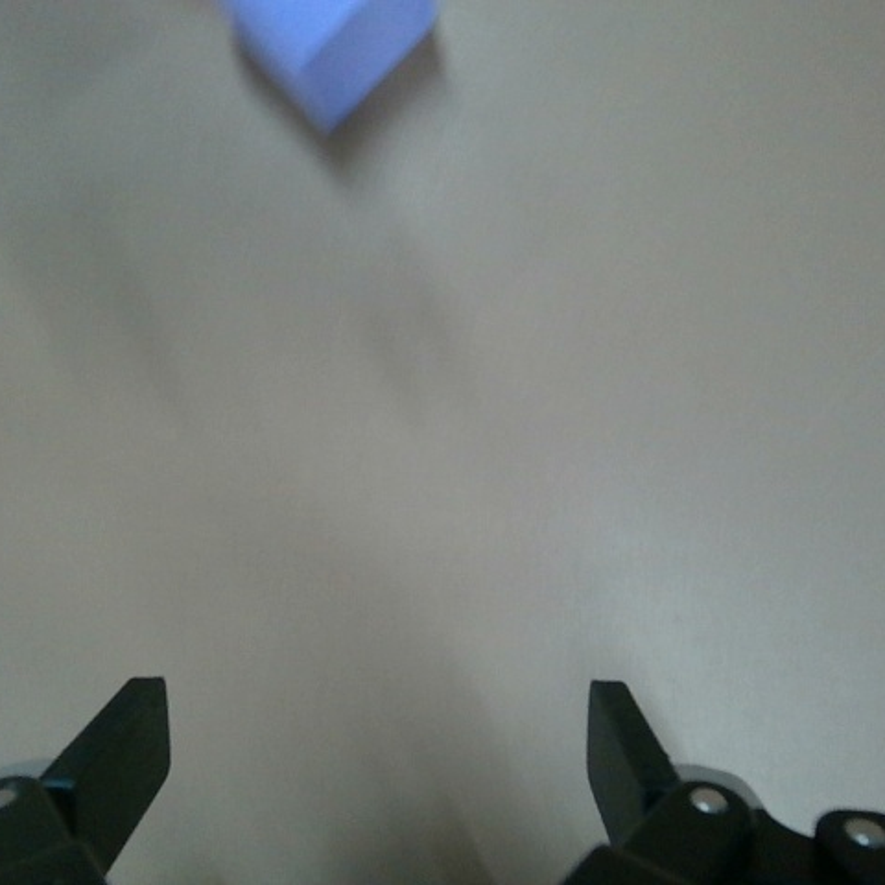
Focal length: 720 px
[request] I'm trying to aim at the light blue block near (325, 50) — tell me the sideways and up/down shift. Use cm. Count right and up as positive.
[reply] (-2.2, 18.7)
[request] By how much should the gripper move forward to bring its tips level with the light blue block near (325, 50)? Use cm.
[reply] 8.6
